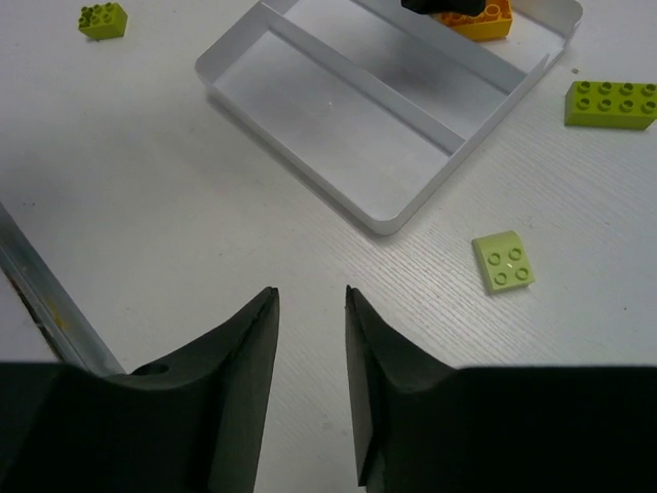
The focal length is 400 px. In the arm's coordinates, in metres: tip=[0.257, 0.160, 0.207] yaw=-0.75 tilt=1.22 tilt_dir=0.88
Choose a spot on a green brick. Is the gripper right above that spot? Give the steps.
Green brick: at (610, 105)
Going straight down, the gripper lands at: (360, 348)
Offset right in the picture ≈ 0.212 m
Offset up in the picture ≈ 0.191 m
Picture right, in the arm's axes = (cos(yaw), sin(yaw)) = (cos(-0.75), sin(-0.75)) = (0.732, -0.682)
Picture up, in the arm's axes = (-sin(yaw), cos(yaw)) = (0.682, 0.732)
Move = offset right × picture right + offset up × picture up = 0.212 × (0.732, -0.682) + 0.191 × (0.682, 0.732) = (0.285, -0.005) m
Goal = tip + move = (0.257, 0.160) + (0.285, -0.005) = (0.542, 0.155) m
Length of the move = √(0.285² + (-0.005)²) = 0.285 m
Lined up (within 0.02 m)? 0.285 ≥ 0.02, so no
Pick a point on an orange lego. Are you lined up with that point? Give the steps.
Orange lego: at (491, 25)
Going straight down, the gripper lands at: (360, 348)
Offset right in the picture ≈ 0.129 m
Offset up in the picture ≈ 0.287 m
Picture right, in the arm's axes = (cos(yaw), sin(yaw)) = (cos(-0.75), sin(-0.75)) = (0.732, -0.682)
Picture up, in the arm's axes = (-sin(yaw), cos(yaw)) = (0.682, 0.732)
Move = offset right × picture right + offset up × picture up = 0.129 × (0.732, -0.682) + 0.287 × (0.682, 0.732) = (0.290, 0.122) m
Goal = tip + move = (0.257, 0.160) + (0.290, 0.122) = (0.547, 0.282) m
Length of the move = √(0.290² + 0.122²) = 0.315 m
Lined up (within 0.02 m)? 0.315 ≥ 0.02, so no
